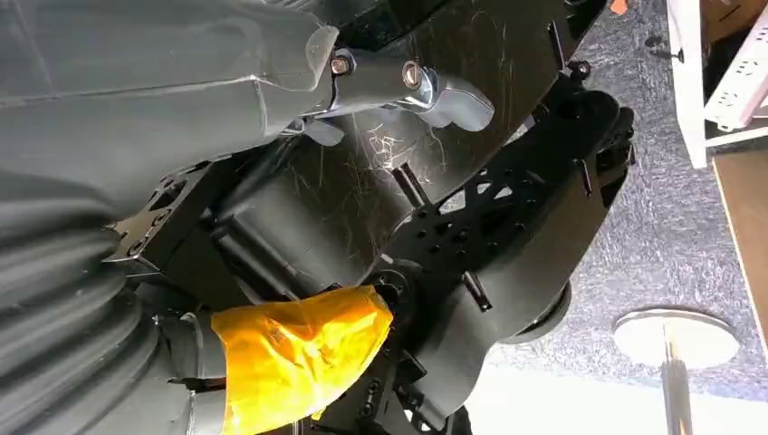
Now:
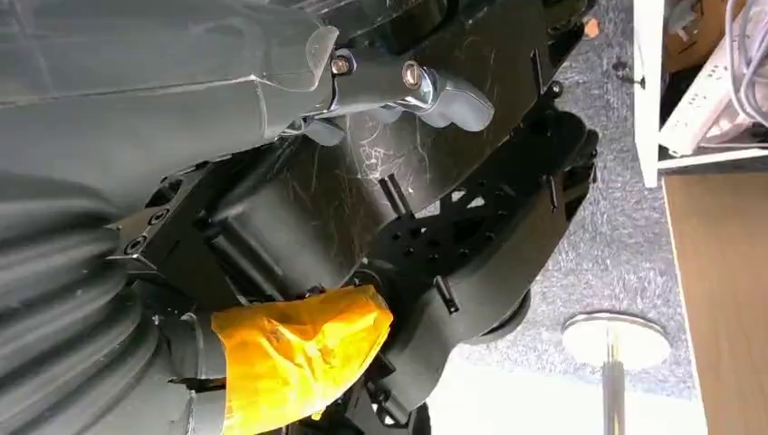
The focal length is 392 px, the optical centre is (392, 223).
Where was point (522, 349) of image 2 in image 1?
[570, 351]
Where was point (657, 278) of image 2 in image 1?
[716, 268]
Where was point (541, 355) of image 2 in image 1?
[591, 357]
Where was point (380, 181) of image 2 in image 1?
[394, 172]
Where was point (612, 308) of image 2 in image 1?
[668, 303]
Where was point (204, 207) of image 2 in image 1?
[208, 207]
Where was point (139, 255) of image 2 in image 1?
[140, 255]
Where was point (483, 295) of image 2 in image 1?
[516, 290]
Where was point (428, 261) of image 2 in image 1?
[456, 257]
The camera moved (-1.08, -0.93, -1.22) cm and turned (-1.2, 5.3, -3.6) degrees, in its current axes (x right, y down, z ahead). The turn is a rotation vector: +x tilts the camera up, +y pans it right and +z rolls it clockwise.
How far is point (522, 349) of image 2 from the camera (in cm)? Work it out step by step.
Match in image 1: (570, 351)
Lens distortion: small
Without the rotation = (570, 351) rotated by (1.2, -5.3, 3.6) degrees = (519, 347)
Parallax in x = 519 - 522 = -3 px, too small to triangulate
Depth ≈ 134.6 cm
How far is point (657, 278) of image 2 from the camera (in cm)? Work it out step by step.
Match in image 1: (716, 268)
Lens distortion: small
Without the rotation = (716, 268) rotated by (1.2, -5.3, 3.6) degrees = (656, 275)
Parallax in y = 275 - 278 = -3 px, too small to triangulate
Depth ≈ 92.2 cm
